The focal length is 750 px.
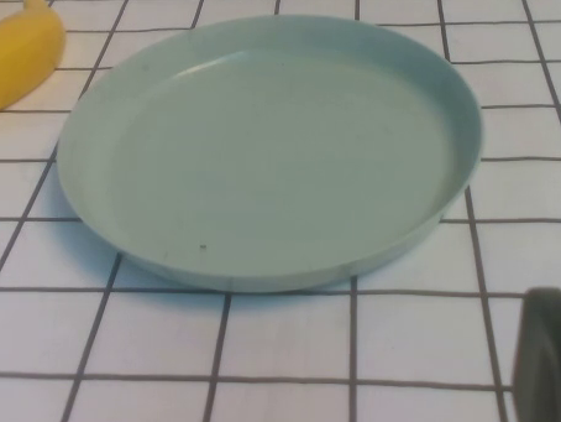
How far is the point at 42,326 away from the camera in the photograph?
0.31 m

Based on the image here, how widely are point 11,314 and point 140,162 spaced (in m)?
0.10

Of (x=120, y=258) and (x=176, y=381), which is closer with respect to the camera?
(x=176, y=381)

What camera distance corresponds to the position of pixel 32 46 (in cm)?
42.0

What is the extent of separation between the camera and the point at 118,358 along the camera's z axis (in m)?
0.29

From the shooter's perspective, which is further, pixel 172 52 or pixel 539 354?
pixel 172 52

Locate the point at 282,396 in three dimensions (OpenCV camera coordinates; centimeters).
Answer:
(0.1, 6.7, 27.1)

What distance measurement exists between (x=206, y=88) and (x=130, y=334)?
0.540ft

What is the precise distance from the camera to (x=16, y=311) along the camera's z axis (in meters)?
0.31

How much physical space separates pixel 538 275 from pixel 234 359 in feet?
0.42

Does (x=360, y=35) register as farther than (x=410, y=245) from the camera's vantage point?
Yes

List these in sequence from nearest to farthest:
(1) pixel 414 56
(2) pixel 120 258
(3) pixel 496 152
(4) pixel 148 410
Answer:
(4) pixel 148 410, (2) pixel 120 258, (3) pixel 496 152, (1) pixel 414 56

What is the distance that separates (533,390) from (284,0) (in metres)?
0.44

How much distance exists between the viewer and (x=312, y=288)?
30.8 centimetres

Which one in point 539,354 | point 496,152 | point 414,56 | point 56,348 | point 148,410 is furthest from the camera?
point 414,56

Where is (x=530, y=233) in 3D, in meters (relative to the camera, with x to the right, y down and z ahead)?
(0.108, 0.010, 0.322)

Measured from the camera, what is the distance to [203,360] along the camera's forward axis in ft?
0.94

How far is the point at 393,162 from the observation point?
356mm

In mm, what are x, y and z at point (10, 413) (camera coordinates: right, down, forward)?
(-98, 74, 277)

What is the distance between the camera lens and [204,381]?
0.28 meters

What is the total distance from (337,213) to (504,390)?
0.11 meters

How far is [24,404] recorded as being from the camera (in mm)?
279

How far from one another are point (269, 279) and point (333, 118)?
0.12 meters
